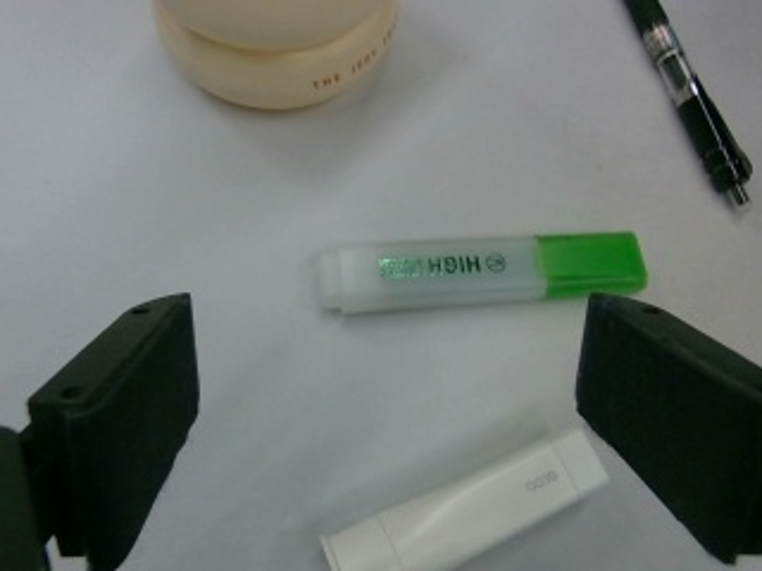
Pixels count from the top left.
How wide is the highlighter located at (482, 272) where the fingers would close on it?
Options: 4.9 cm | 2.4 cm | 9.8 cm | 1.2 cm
2.4 cm
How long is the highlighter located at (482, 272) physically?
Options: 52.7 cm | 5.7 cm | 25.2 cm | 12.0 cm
12.0 cm
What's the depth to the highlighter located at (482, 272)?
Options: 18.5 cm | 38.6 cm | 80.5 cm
18.5 cm
